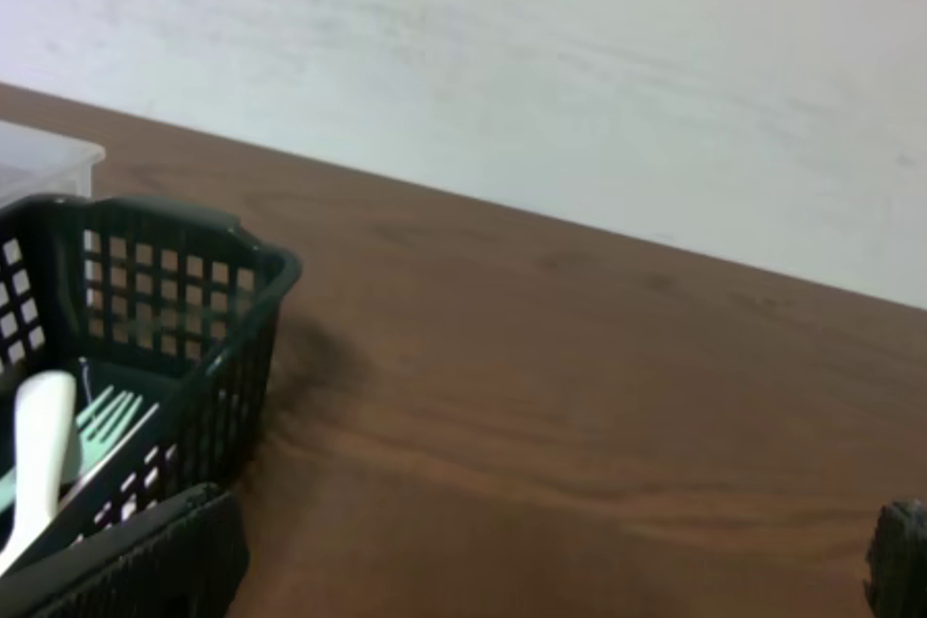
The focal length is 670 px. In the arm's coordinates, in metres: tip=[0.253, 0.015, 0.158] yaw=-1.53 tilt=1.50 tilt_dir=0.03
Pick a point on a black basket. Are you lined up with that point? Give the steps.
Black basket: pixel (124, 273)
Spot straight below the gripper: below the image
Error right in the image ≈ -0.192 m
Error up in the image ≈ 0.219 m
Image right, in the arm's axes = (cos(yaw), sin(yaw)) = (cos(-1.53), sin(-1.53)) = (0.041, -0.999)
Image up, in the arm's axes = (-sin(yaw), cos(yaw)) = (0.999, 0.041)
Move = error right · image right + error up · image up = -0.192 · (0.041, -0.999) + 0.219 · (0.999, 0.041) = (0.211, 0.201) m
Target = tip + move = (0.253, 0.015) + (0.211, 0.201) = (0.464, 0.216) m
Distance to move = √(0.211² + 0.201²) = 0.291 m
Lined up (within 0.02 m)? 0.291 ≥ 0.02, so no
